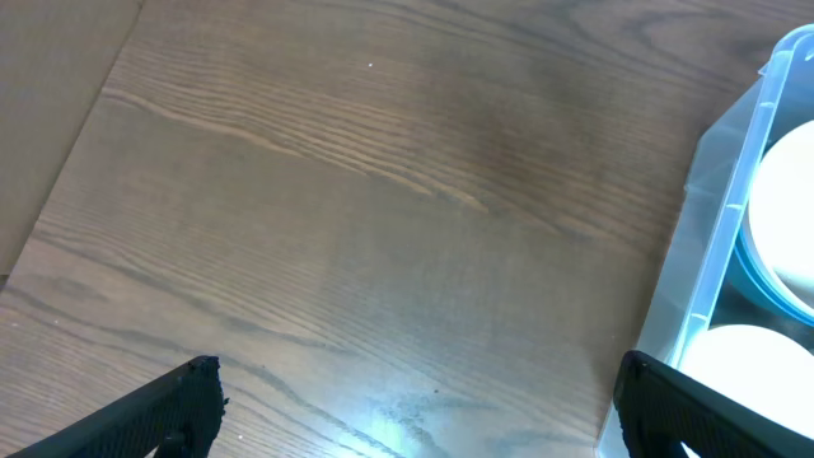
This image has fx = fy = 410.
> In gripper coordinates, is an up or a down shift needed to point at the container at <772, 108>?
Up.
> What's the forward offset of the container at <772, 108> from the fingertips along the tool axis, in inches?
8.5 in.
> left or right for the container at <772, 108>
Right.
